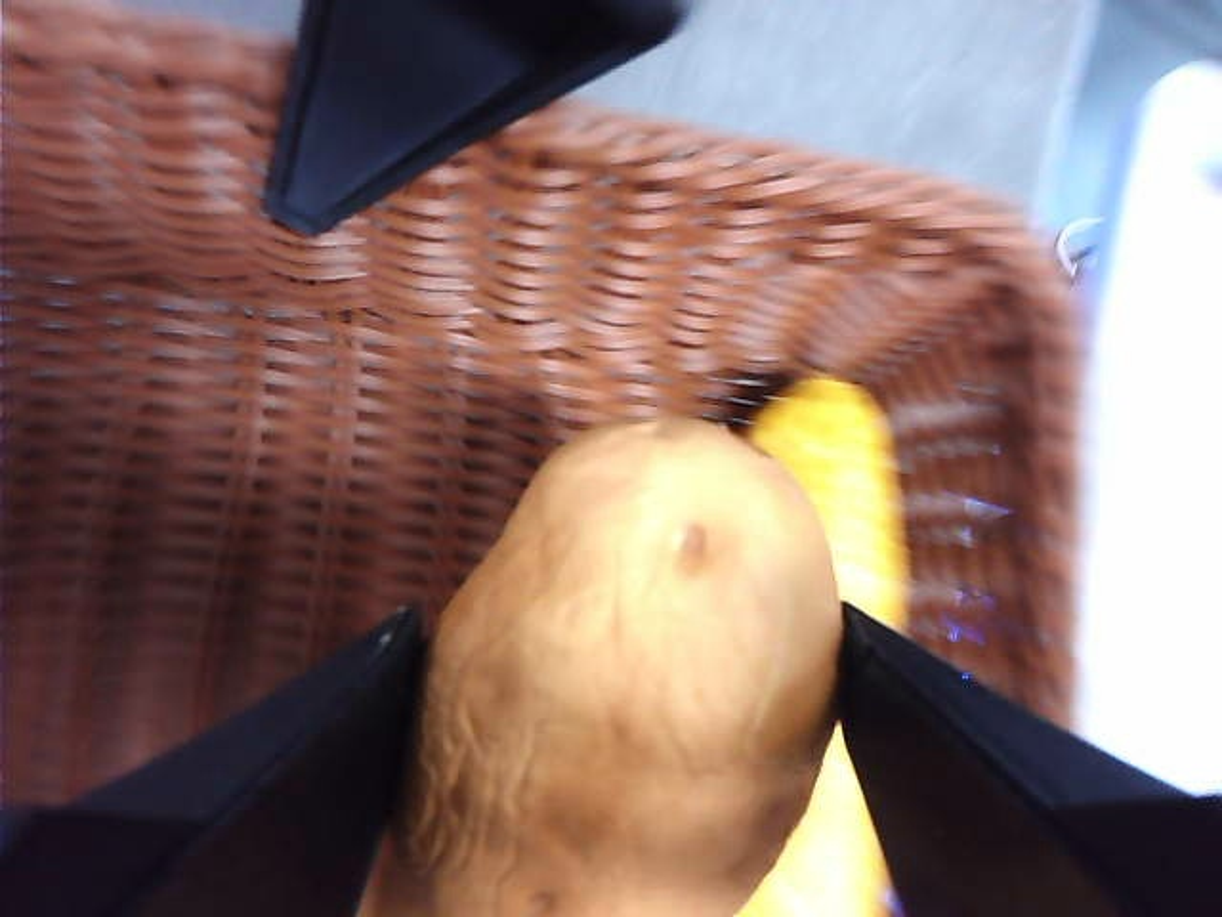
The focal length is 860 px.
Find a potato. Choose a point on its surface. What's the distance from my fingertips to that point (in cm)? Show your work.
Where the fingertips would meet: at (624, 635), depth ≈ 13.3 cm
Potato: at (625, 721), depth ≈ 9.8 cm
Ahead = object depth − fingertip depth = 9.8 − 13.3 = -3.5 cm
Right of the fingertips ≈ 0.0 cm
Down from the fingertips ≈ 0.3 cm
Total distance = √(ahead² + right² + down²) = √((-3.5)² + 0.0² + 0.3²) = 3.5 cm
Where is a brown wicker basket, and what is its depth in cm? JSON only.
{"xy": [273, 430], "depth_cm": 20.6}
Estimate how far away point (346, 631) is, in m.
0.200
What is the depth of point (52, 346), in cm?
20.1
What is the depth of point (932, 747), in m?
0.097
